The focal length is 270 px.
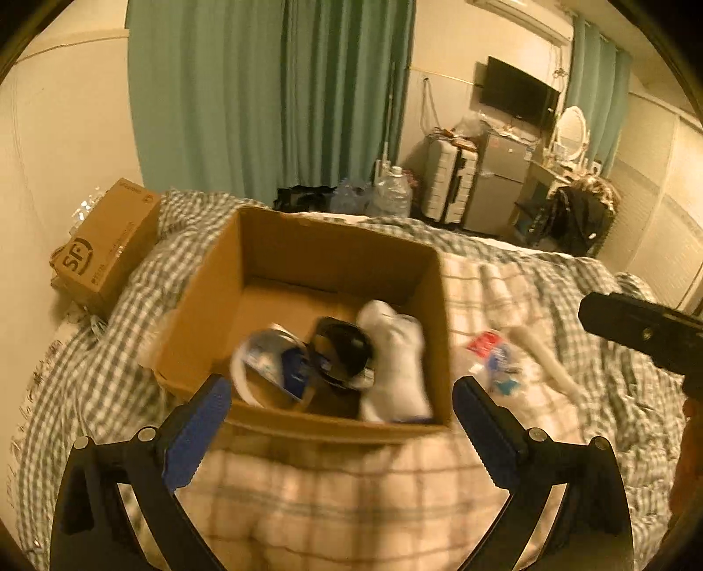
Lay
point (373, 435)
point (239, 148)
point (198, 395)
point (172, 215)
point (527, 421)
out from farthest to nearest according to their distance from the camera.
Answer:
point (239, 148) → point (172, 215) → point (527, 421) → point (373, 435) → point (198, 395)

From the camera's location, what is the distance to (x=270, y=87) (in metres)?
1.361

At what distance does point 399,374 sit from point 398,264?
5.12 inches

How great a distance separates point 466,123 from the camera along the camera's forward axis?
157.5 centimetres

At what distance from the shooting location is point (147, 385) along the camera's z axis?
237mm

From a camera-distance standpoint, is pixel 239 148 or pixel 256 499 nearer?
pixel 256 499

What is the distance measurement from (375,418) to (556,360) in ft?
0.998

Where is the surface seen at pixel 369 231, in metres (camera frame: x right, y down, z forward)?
(0.028, -0.069, 0.266)

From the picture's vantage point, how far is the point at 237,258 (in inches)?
10.99

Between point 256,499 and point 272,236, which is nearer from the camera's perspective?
point 256,499

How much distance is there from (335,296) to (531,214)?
4.941 ft

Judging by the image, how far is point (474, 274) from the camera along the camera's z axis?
40.1 cm

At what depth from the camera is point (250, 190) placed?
1.461 m

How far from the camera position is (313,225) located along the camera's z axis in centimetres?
26.5

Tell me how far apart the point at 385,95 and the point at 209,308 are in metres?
2.164

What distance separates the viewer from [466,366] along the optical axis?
0.854ft

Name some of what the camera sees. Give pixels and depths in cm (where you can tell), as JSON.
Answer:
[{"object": "small fridge", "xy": [500, 184], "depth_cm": 158.1}, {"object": "open cardboard box", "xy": [334, 246], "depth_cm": 28.6}, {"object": "suitcase", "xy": [447, 180], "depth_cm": 160.7}, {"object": "closed SF cardboard box", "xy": [105, 250]}, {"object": "checked blanket", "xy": [351, 492], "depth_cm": 20.4}]

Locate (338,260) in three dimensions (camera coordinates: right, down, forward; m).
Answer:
(-0.004, -0.044, 0.300)
